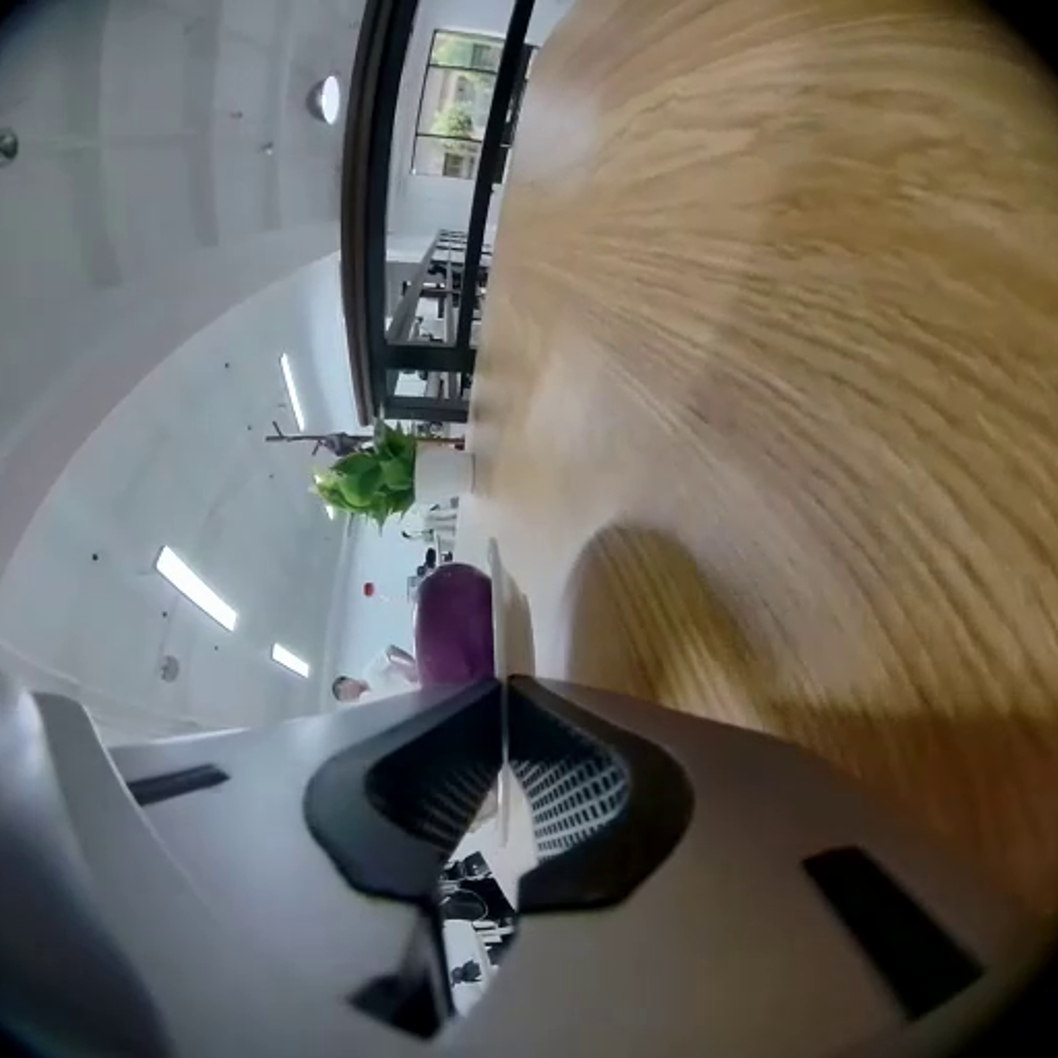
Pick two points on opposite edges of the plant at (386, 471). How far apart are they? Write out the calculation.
Physical span ~ 15.5 cm
Edge pixels: (337, 509), (416, 449)
Apparent span = sqrt((416 - 337)**2 + (509 - 449)**2) = 99 px
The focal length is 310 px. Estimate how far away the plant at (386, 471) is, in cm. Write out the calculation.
Distance from the camera = focal length * physical span / apparent span = 310 * 15.5 / 99 = 48.5 cm
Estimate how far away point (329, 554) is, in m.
6.249
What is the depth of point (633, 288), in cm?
10.0
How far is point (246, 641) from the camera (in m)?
3.491
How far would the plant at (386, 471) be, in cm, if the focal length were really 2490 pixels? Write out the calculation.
Distance from the camera = focal length * physical span / apparent span = 2490 * 15.5 / 99 = 389.8 cm
